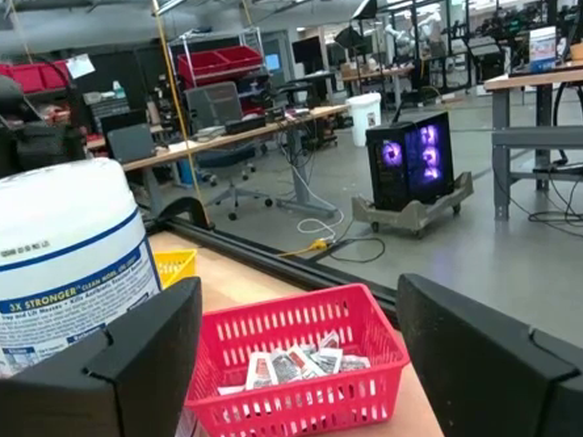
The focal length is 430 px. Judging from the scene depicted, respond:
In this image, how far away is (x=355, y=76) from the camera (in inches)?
184.04

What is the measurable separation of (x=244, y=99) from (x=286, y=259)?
283.1cm

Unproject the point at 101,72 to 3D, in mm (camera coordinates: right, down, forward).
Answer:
(-1671, -1283, 3588)

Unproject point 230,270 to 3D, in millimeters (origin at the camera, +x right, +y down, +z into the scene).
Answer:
(-85, 72, 576)

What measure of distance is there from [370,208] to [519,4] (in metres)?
3.289

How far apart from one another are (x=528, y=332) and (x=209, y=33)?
4929 mm

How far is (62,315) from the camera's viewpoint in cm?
17.4

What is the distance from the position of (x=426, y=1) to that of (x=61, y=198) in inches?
204.29

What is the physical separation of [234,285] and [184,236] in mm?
232

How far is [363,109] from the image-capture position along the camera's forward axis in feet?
12.117

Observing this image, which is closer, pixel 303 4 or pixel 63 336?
pixel 63 336

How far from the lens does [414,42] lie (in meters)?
4.675

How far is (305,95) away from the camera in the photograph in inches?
143.38

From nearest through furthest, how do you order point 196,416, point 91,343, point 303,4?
point 91,343
point 196,416
point 303,4

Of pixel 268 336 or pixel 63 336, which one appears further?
pixel 268 336

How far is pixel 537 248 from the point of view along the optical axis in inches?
79.88

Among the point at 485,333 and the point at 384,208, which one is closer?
the point at 485,333

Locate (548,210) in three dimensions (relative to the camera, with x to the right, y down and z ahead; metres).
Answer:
(1.375, -0.042, 2.397)

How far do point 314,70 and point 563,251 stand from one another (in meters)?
3.297

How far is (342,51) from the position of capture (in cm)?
471.7

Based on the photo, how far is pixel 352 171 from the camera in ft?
12.189

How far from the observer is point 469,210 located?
2.581 m

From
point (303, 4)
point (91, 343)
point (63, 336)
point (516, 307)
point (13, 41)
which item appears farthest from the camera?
point (303, 4)
